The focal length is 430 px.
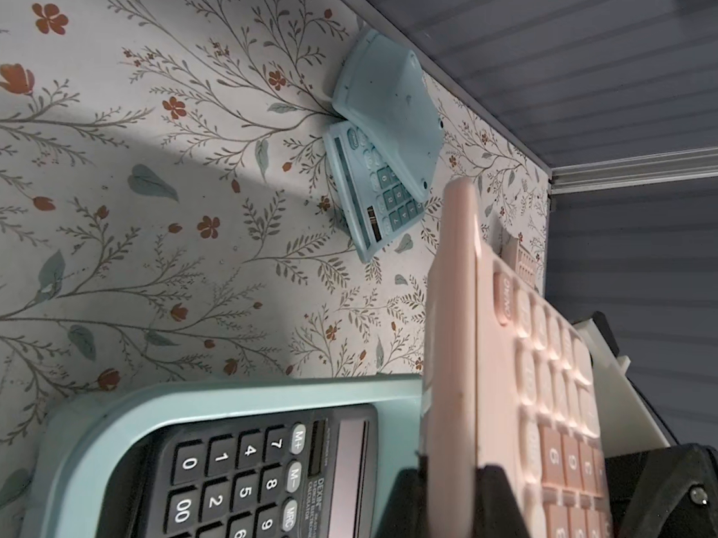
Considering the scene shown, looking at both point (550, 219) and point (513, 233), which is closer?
point (513, 233)

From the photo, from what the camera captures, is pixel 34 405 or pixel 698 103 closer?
pixel 34 405

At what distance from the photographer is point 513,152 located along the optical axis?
2.166 ft

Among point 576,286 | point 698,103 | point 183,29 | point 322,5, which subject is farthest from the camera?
point 576,286

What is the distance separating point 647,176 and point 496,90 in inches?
13.53

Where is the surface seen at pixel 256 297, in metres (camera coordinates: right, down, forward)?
(-0.077, 0.020, 0.370)

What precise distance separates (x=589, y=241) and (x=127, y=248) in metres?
0.743

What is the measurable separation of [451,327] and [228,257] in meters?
0.285

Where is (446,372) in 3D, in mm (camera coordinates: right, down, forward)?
(19, 21, 91)

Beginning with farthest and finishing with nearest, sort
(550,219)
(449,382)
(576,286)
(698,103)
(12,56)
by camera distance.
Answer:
(550,219) > (576,286) > (698,103) > (12,56) > (449,382)

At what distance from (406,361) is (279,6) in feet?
1.141

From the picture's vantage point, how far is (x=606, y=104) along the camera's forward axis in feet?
1.829

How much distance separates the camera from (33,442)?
0.284m

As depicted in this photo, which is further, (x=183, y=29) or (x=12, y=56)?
(x=183, y=29)

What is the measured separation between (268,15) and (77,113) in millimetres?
165

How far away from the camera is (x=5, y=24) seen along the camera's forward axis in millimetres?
271

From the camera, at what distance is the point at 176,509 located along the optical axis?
9.52 inches

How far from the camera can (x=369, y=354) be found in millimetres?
454

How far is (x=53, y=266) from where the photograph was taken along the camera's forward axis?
28.7 cm

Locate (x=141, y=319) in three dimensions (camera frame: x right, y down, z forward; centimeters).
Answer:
(-13.6, 2.9, 31.7)

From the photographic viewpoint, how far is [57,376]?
0.950 feet

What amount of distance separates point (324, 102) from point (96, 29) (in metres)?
0.173

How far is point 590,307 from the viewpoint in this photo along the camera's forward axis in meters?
0.747
